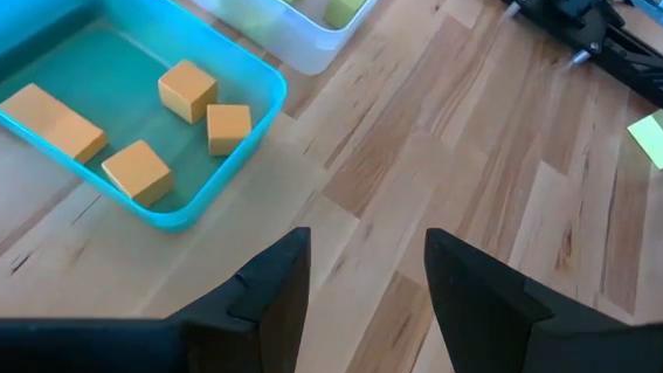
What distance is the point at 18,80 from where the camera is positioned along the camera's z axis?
0.906 feet

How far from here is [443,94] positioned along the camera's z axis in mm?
389

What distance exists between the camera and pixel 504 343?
0.220ft

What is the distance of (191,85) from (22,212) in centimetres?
13.6

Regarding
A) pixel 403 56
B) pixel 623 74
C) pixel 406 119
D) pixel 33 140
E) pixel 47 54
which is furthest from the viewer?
pixel 623 74

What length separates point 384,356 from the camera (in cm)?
27.1

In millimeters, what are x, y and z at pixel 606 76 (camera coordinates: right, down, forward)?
(360, -144, 481)

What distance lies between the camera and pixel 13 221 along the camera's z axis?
242 mm

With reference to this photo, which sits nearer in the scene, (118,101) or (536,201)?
(118,101)

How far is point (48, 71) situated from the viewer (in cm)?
28.5

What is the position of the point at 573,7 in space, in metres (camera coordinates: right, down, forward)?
(0.299, -0.221, 0.453)

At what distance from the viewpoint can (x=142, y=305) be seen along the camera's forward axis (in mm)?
243

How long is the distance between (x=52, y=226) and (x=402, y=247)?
0.814 ft

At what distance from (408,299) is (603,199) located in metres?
0.261

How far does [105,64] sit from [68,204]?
117 mm

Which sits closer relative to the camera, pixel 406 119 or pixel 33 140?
pixel 33 140

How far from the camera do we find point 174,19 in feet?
0.890

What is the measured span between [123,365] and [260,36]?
1.109 ft

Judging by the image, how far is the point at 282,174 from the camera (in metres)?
0.306

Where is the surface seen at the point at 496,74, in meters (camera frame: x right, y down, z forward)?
(0.188, -0.128, 0.424)

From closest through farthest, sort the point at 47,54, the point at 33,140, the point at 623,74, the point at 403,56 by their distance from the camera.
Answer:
the point at 33,140 → the point at 47,54 → the point at 403,56 → the point at 623,74

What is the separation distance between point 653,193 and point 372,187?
0.342 m

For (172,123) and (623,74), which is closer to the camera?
(172,123)
